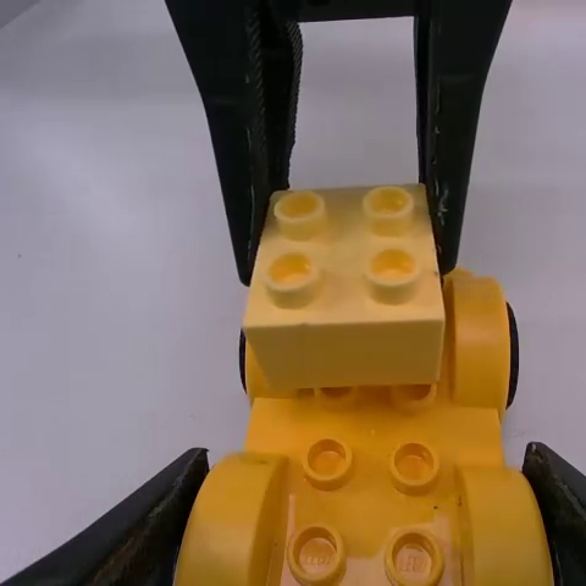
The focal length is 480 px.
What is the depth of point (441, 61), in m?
0.082
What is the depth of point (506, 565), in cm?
6.9
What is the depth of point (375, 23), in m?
0.311
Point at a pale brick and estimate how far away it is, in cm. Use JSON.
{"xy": [344, 348], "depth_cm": 8.6}
